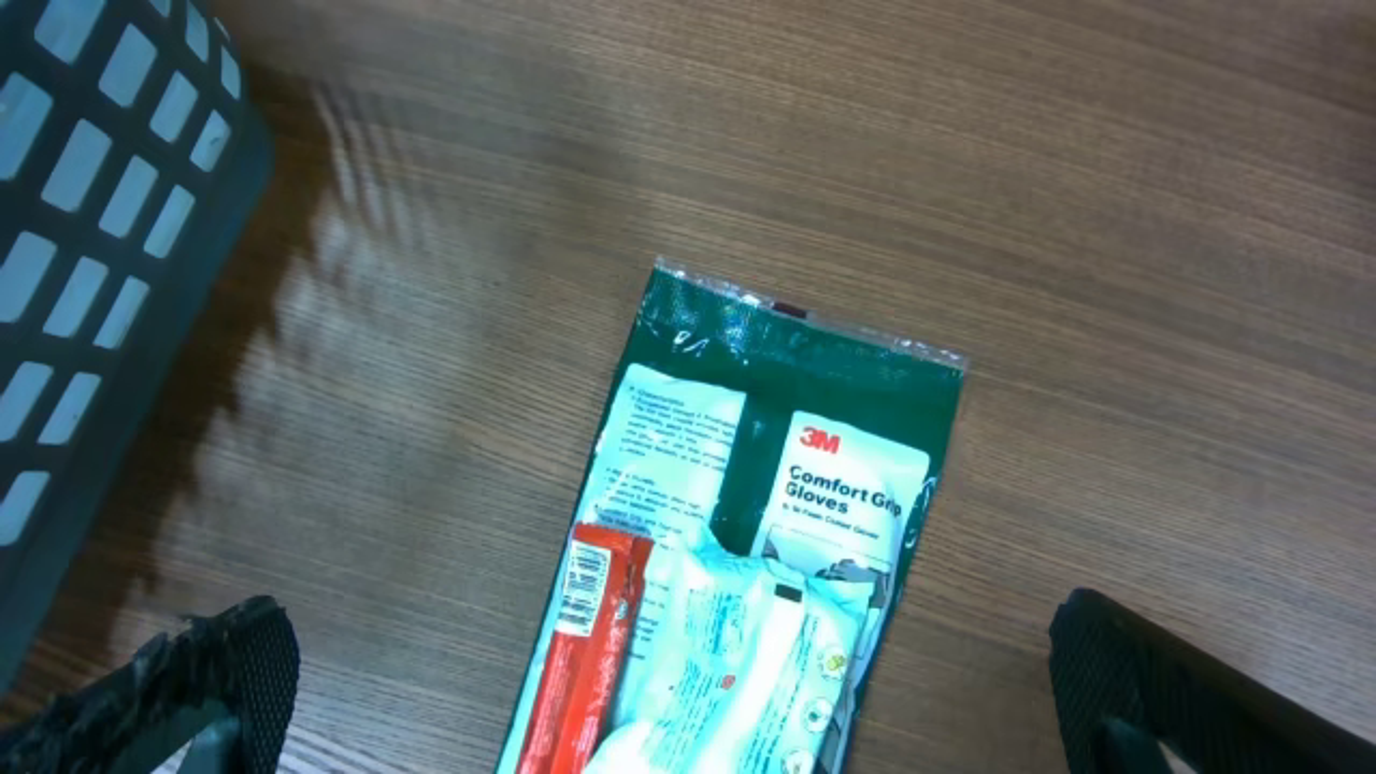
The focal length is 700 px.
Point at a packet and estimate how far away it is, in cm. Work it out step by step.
Position in the image: (770, 448)
Endpoints: (590, 464), (908, 570)
Span in the image = √((908 − 590)² + (570 − 464)²) = 335 px
Real span ≈ 13.6 cm
Depth = focal length × real span / span in the image = 700 × 13.6 / 335 = 28.4 cm
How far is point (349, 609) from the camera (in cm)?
28.0
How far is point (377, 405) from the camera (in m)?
0.294
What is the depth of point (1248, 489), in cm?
29.9
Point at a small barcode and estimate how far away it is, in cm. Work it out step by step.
Position in the image: (590, 560)
Endpoints: (574, 635), (591, 546)
Span in the image = √((591 − 574)² + (635 − 546)²) = 91 px
Real span ≈ 3.2 cm
Depth = focal length × real span / span in the image = 700 × 3.2 / 91 = 24.6 cm
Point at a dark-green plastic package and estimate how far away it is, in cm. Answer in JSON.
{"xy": [719, 336], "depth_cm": 29.7}
